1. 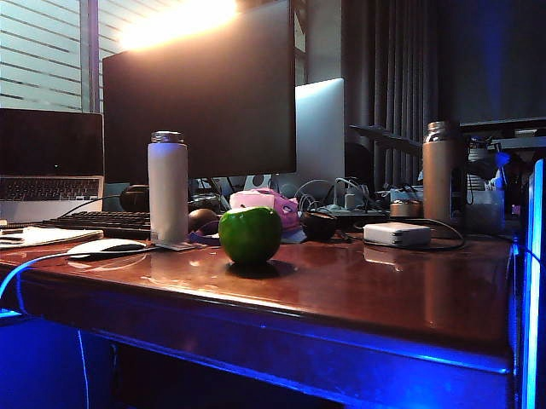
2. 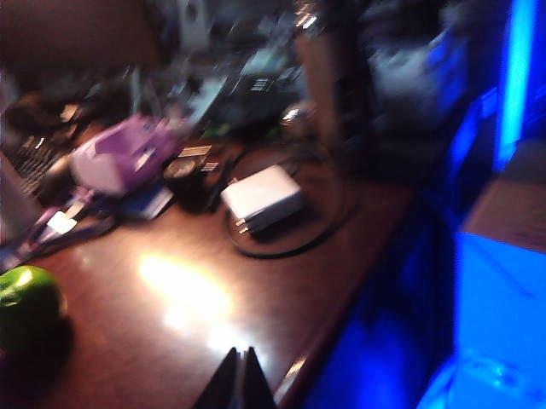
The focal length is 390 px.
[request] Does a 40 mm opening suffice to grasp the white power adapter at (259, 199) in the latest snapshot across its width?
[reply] Nope.
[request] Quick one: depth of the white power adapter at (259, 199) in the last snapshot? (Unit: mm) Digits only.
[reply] 461
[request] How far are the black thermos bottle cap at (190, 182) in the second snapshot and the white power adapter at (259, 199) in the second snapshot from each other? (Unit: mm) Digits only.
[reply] 131
